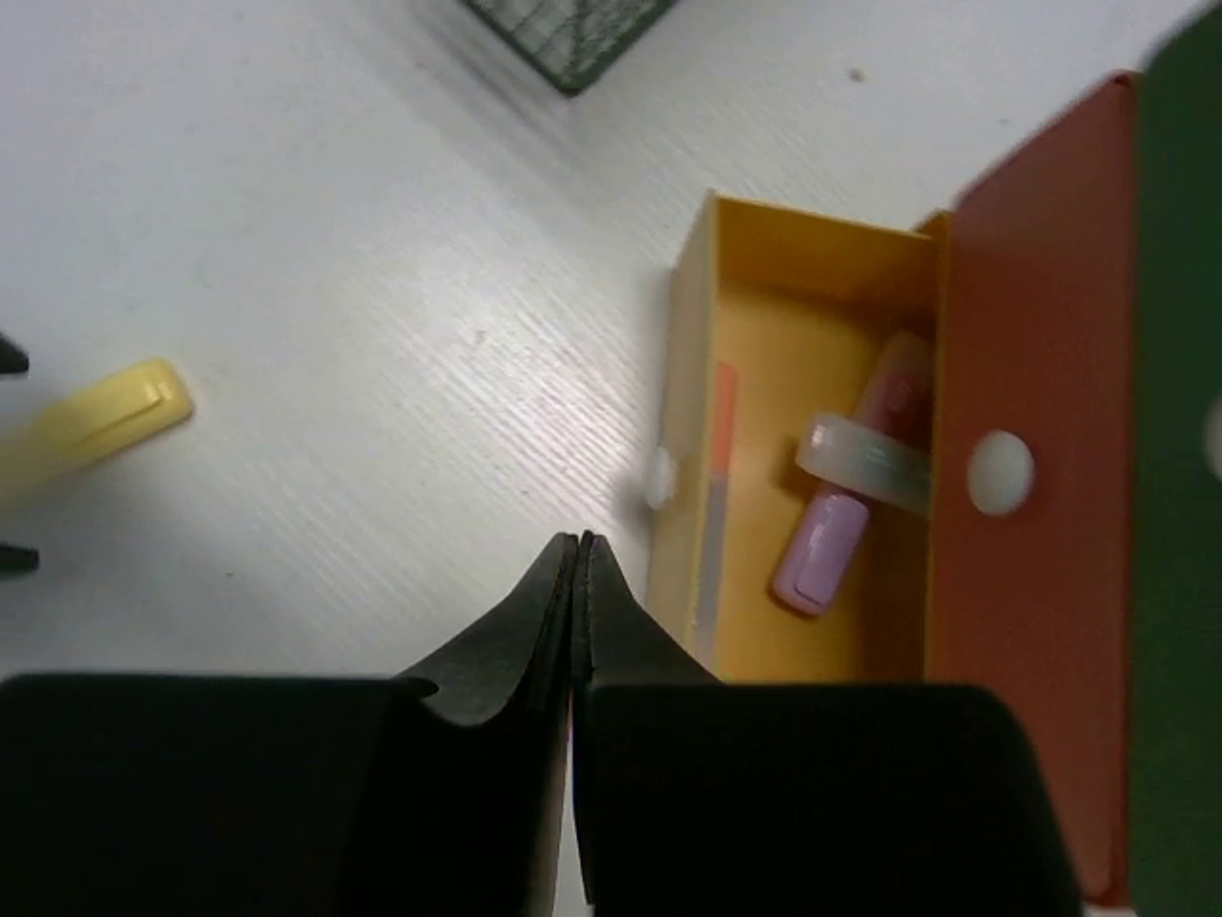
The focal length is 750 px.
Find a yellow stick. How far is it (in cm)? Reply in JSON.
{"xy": [96, 425], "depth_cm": 25.2}
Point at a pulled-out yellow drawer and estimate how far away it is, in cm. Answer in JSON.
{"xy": [764, 363], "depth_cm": 30.4}
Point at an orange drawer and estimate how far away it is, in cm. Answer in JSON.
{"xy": [1022, 574], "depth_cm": 18.4}
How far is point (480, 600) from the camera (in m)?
0.279
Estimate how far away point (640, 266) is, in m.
0.302
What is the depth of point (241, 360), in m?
0.275
